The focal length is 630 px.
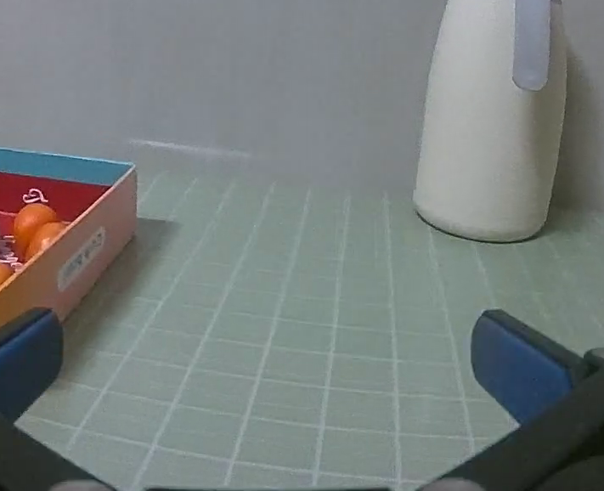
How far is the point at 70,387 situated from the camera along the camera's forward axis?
303 mm

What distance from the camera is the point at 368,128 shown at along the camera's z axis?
0.649 meters

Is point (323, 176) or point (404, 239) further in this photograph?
point (323, 176)

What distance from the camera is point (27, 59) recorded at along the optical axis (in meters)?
0.669

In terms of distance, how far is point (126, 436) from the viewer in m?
0.277

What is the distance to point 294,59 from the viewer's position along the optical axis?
634mm

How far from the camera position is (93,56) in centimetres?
65.9

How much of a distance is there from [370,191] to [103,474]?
462 mm

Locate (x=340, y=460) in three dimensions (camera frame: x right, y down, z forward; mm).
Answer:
(18, 99, 277)

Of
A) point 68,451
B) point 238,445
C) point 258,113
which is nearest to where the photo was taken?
point 68,451

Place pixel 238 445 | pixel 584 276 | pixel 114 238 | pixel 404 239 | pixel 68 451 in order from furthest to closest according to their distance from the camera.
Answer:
1. pixel 404 239
2. pixel 584 276
3. pixel 114 238
4. pixel 238 445
5. pixel 68 451

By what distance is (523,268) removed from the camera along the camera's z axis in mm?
487

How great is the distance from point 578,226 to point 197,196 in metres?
0.375

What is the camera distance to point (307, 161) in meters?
0.670

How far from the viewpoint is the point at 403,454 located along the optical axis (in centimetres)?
28.4

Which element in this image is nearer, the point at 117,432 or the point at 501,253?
the point at 117,432

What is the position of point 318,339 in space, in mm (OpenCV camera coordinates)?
(10, 56, 376)

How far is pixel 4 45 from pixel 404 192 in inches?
19.47

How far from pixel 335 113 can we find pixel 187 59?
16.8cm

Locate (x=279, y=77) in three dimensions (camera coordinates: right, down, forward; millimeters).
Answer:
(-22, -174, 642)

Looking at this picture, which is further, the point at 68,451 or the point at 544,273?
the point at 544,273

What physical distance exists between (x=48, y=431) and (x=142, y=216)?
283 mm

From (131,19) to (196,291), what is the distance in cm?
37.1
